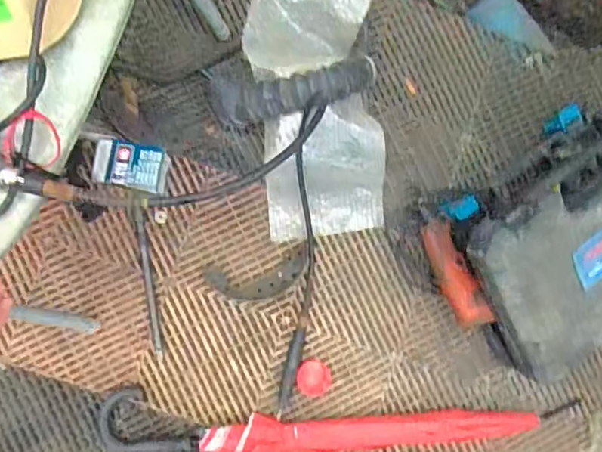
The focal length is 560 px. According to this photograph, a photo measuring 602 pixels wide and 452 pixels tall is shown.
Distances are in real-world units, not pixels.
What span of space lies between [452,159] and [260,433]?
0.56 metres

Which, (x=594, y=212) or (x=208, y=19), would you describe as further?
(x=208, y=19)

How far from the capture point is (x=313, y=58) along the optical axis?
2.749ft

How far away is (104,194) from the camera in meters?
0.90

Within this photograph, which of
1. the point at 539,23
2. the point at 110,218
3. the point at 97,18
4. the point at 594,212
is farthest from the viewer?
the point at 539,23

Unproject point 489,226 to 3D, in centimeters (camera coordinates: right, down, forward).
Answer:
(26.3, 0.0, 78.7)

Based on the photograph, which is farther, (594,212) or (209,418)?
(209,418)

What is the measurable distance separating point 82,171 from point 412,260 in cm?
56.9

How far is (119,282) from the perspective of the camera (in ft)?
2.98

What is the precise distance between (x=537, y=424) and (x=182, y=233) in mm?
699

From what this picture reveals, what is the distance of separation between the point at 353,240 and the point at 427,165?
18.2 centimetres

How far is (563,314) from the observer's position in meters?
0.86

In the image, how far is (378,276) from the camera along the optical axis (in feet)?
3.18

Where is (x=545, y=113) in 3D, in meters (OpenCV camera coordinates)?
(0.439, -0.203, 1.010)

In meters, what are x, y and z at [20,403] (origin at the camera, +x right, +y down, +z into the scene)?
(-0.445, 0.281, 0.881)

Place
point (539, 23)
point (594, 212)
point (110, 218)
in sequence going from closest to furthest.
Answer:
point (594, 212)
point (110, 218)
point (539, 23)

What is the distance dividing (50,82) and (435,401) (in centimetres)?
77.5

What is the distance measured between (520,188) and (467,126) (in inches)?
5.77

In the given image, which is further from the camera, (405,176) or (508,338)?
(405,176)

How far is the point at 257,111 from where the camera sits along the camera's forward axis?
0.83 meters

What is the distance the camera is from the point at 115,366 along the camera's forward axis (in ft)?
2.95

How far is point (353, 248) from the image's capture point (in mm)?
960

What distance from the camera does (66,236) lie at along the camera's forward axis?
35.63 inches
